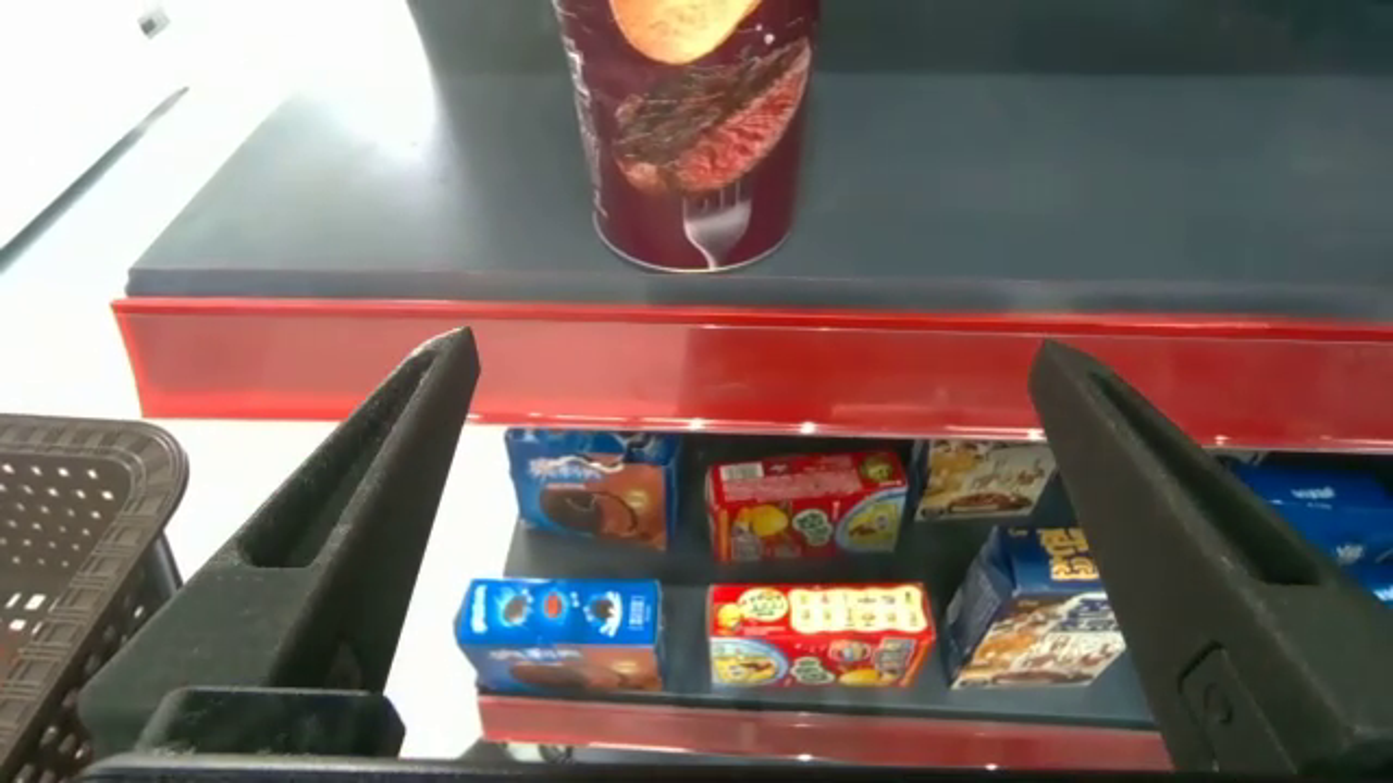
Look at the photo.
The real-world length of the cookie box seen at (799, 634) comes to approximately 0.133 m.
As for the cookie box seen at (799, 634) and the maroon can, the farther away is the cookie box.
